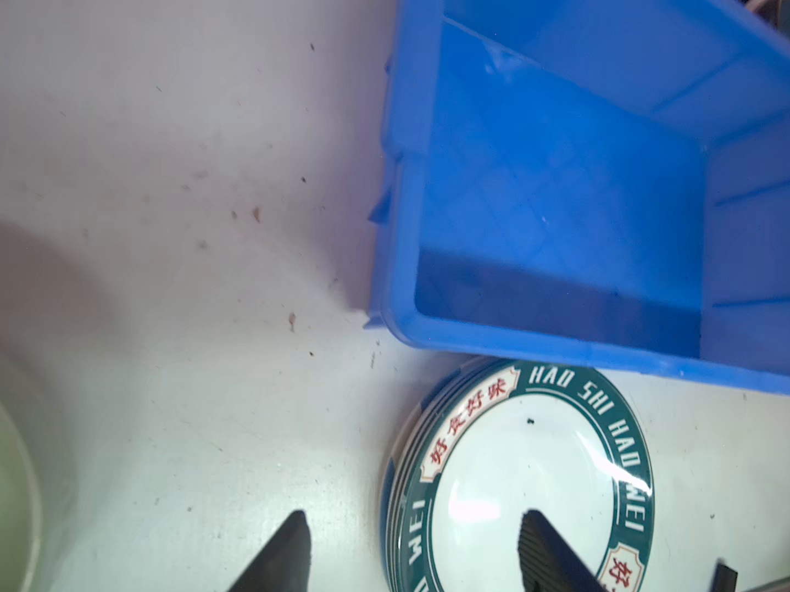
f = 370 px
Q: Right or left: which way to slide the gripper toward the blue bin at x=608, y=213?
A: Right.
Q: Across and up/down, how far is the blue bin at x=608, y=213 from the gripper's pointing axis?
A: 17.1 cm right and 2.3 cm up.
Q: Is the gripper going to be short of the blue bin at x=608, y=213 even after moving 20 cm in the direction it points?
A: Yes.
